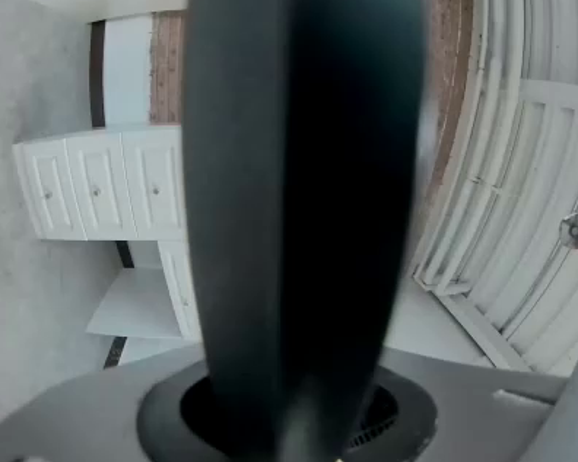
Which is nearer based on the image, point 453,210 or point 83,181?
point 83,181

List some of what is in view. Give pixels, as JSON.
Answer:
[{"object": "keyboard", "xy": [299, 149]}]

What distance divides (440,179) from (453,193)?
162 millimetres

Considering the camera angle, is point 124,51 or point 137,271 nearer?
point 124,51

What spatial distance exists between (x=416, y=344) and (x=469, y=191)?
123.4 centimetres

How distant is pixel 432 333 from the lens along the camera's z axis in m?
1.503

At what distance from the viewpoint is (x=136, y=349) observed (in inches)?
43.30

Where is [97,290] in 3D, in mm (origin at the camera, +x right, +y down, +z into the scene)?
(-1113, 354, 1018)

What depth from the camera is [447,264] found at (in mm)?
1724

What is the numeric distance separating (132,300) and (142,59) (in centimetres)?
137.4

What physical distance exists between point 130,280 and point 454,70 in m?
2.775

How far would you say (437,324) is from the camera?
5.168 ft

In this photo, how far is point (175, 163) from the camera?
0.621 meters

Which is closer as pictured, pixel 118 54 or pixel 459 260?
pixel 118 54

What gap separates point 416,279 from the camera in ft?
6.483

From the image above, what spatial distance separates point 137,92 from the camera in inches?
37.14

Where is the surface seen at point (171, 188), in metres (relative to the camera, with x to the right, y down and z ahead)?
(-0.380, -0.136, 0.654)

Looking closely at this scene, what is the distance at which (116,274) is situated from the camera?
49.03 inches
